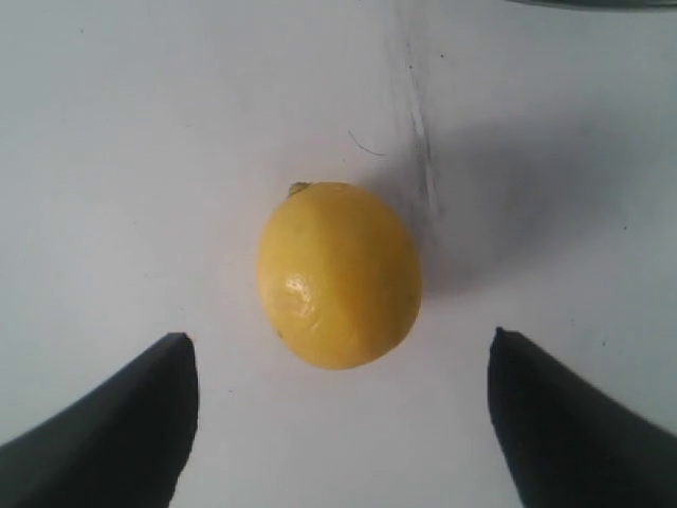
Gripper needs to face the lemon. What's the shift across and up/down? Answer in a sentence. To aim the arm at the lemon, jog it 0.002 meters left and 0.005 meters up.
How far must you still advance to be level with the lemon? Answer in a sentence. In the gripper's forward direction, the gap from the tips to the lemon measures 0.047 meters.
